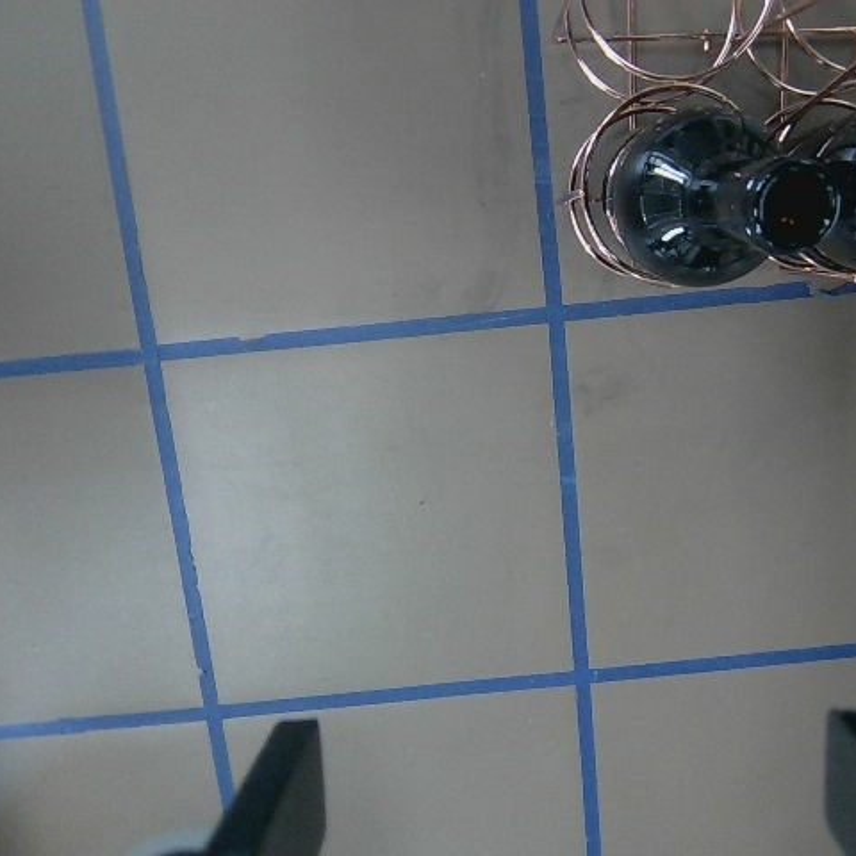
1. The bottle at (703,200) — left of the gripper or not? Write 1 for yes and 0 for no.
0
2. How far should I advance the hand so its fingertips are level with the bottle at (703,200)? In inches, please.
6.2 in
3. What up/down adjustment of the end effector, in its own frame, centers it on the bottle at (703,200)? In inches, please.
4.9 in up
